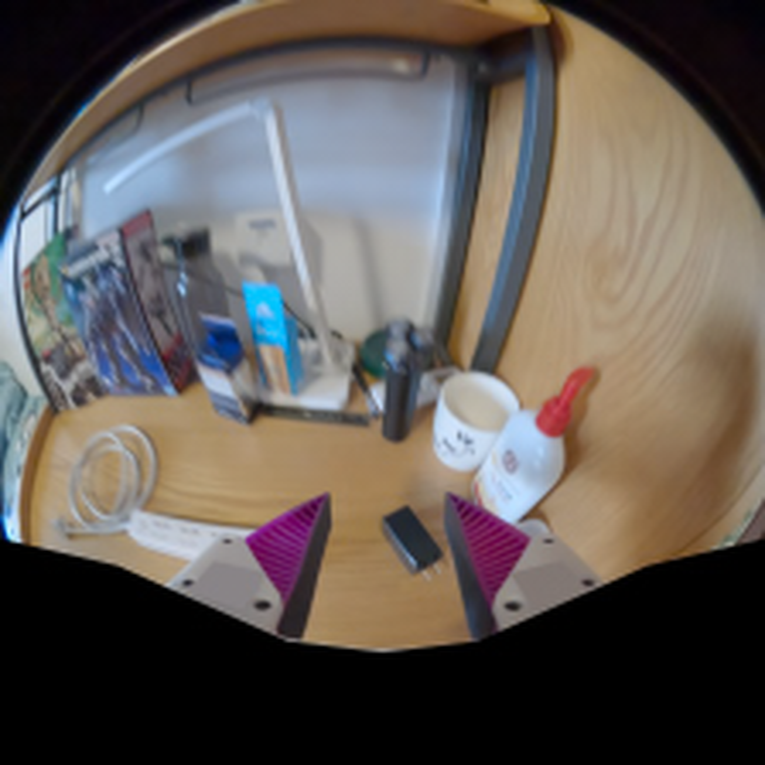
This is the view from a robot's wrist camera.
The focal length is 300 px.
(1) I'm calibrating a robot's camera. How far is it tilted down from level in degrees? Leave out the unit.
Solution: 42
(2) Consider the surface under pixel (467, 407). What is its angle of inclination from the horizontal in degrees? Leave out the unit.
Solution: 6
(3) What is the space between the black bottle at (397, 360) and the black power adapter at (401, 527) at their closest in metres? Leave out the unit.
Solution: 0.112
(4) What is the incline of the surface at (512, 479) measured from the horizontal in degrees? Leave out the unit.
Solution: 90
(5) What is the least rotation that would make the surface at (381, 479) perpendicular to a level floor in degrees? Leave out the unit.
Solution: 90
